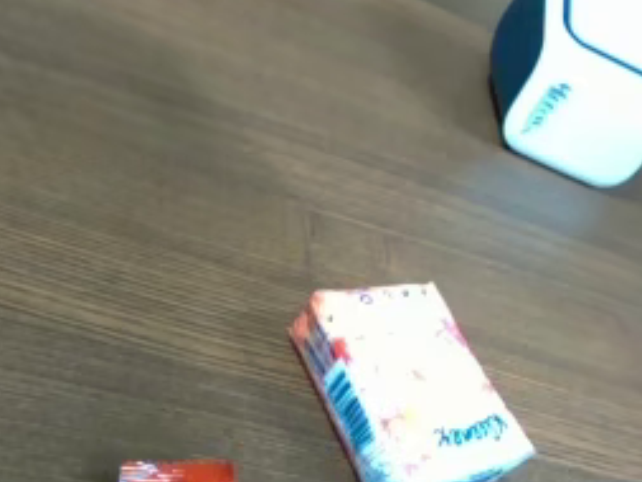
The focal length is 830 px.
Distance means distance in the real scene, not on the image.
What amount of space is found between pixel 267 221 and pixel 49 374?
0.126 metres

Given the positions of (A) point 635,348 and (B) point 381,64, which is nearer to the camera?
(A) point 635,348

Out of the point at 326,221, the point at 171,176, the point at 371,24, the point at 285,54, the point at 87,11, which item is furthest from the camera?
the point at 371,24

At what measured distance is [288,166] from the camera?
0.373m

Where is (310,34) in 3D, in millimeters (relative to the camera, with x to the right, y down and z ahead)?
(-7, -118, 480)

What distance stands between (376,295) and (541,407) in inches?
3.83

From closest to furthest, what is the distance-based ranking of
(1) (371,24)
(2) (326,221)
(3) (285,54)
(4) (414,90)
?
(2) (326,221) → (3) (285,54) → (4) (414,90) → (1) (371,24)

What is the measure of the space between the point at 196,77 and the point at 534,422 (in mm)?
215

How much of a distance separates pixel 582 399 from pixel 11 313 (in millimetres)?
234

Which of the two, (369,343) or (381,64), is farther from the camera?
(381,64)

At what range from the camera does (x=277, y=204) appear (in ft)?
1.148

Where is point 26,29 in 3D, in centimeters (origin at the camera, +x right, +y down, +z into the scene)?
(-13.0, -9.3, 35.7)

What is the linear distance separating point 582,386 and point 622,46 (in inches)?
8.64

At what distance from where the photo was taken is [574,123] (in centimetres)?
47.3

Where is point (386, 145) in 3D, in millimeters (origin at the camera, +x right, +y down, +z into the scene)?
(32, -48, 428)

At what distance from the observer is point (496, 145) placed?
485 millimetres

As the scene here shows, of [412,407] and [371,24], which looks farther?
[371,24]

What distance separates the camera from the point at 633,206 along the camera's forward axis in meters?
0.510

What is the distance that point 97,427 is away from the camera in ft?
0.761

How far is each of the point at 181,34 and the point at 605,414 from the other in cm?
26.5

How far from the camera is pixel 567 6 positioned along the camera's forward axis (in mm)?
481

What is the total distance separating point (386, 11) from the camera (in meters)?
0.555

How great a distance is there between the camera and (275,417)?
0.876ft
